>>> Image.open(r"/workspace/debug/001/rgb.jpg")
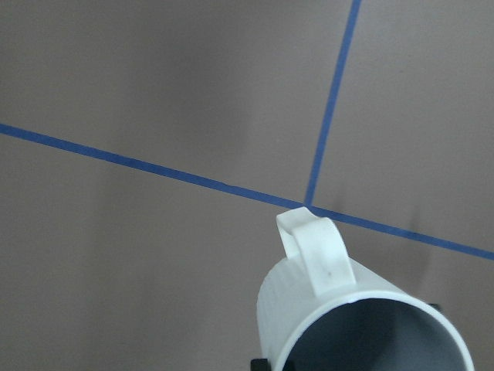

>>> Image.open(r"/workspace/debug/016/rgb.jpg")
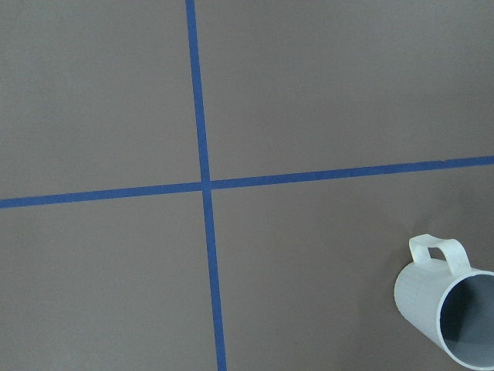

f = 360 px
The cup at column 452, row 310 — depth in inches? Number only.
15.2
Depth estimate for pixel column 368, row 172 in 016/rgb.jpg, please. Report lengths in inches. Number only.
15.8
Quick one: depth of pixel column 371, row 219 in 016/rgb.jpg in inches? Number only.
15.7
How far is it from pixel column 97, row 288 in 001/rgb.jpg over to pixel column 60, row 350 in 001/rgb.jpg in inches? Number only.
3.2
